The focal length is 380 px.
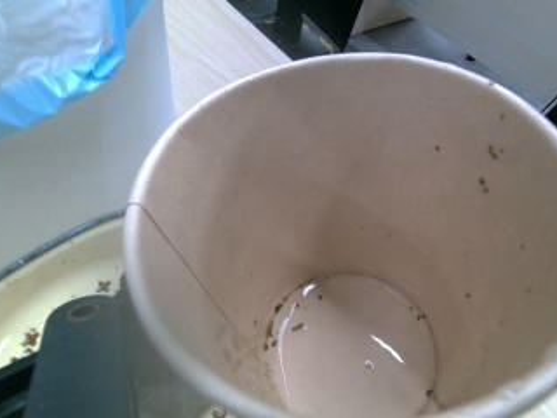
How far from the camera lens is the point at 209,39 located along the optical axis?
53.1 cm

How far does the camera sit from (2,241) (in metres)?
0.221

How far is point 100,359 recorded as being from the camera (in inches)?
2.25

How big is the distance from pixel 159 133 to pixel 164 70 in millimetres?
40

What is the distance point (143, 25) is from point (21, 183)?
0.101 m

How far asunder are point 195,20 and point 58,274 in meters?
0.477

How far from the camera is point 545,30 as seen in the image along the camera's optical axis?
1178 mm

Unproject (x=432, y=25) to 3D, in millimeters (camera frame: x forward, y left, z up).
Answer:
(1489, -625, 745)

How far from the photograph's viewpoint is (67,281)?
0.637 feet

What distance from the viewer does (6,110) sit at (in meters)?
0.148

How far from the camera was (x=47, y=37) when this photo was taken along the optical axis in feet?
0.466

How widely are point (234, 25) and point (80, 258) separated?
46.9cm

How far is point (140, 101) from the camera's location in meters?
0.221

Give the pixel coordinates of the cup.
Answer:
(368, 218)

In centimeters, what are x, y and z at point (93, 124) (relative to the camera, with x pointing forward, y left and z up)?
(20.1, 9.6, 4.4)

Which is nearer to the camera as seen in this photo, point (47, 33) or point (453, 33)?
point (47, 33)

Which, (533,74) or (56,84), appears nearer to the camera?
(56,84)

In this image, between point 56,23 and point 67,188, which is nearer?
point 56,23
